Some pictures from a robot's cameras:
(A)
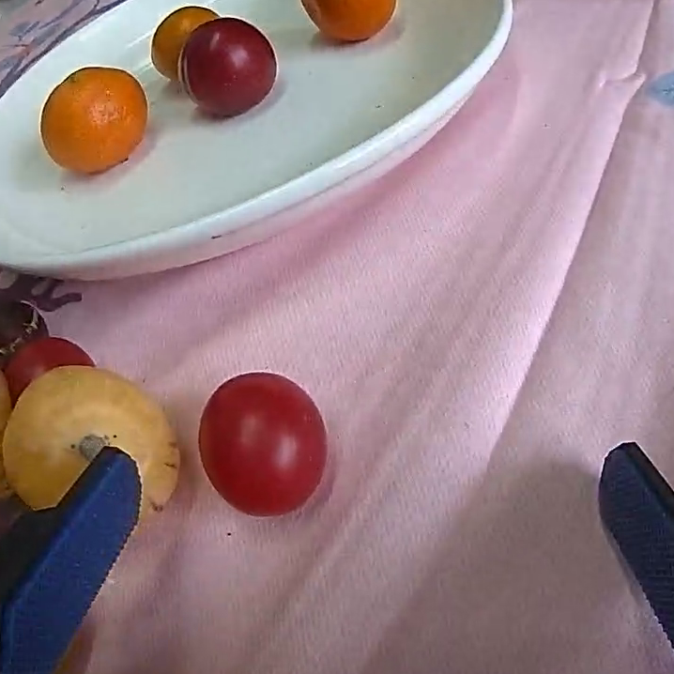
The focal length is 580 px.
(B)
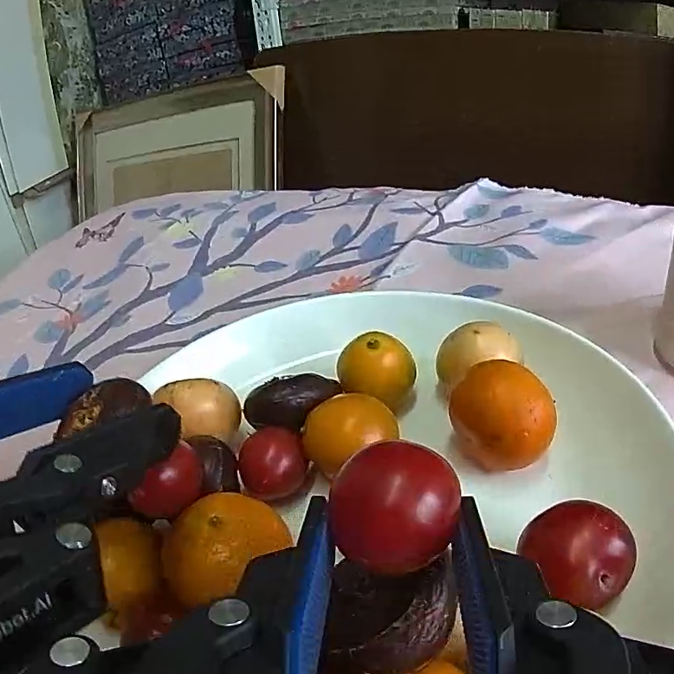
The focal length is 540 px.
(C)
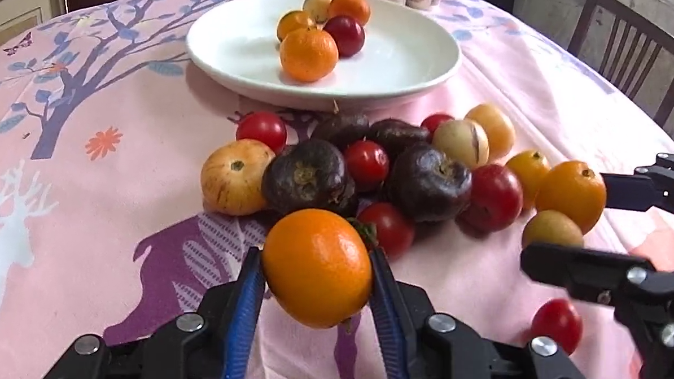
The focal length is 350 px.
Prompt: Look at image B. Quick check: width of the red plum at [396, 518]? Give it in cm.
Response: 2.8 centimeters

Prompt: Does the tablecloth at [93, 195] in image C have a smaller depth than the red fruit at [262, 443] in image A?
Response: no

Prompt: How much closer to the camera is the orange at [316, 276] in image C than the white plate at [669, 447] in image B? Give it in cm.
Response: 8.8 centimeters

